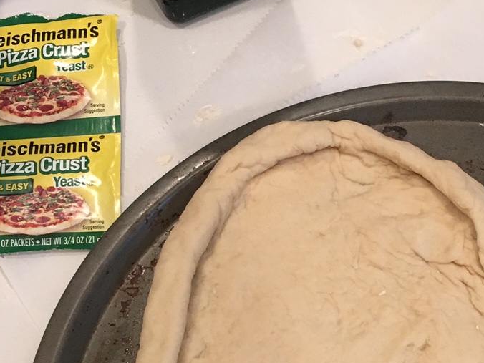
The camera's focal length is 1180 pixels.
The yellow packet wrapper at [38, 136] is at a depth of 54.2 cm.
